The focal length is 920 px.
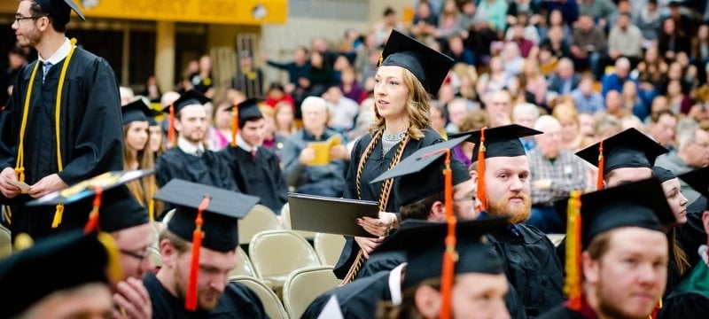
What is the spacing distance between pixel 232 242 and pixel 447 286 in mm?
877

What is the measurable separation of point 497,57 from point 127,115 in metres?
8.56

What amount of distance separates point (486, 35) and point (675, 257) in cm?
1131

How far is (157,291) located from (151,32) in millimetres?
14443

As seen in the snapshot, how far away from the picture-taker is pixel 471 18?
17078 millimetres

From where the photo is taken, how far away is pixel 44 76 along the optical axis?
4812 millimetres

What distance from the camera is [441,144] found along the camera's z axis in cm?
418

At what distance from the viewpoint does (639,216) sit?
3.40m

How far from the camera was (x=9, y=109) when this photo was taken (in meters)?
5.04

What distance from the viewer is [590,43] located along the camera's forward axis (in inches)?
646

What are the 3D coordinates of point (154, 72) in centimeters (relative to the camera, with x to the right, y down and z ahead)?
(-371, -162, 1714)

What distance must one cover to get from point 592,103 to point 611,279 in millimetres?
11229

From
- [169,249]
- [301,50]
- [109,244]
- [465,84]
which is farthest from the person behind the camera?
[301,50]

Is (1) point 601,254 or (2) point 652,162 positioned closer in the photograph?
(1) point 601,254

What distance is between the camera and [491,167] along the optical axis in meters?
4.88

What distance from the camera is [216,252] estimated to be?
341 cm

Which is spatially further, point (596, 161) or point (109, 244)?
point (596, 161)

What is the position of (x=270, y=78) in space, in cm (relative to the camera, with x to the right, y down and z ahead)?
(-162, -157, 1786)

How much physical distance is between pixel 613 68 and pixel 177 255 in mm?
13272

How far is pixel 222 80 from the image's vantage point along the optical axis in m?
17.2

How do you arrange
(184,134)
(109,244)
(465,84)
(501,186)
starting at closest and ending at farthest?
(109,244)
(501,186)
(184,134)
(465,84)

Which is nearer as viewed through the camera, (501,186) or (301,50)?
(501,186)

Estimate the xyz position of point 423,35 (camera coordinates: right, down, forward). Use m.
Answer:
(1.22, -2.22, 16.44)
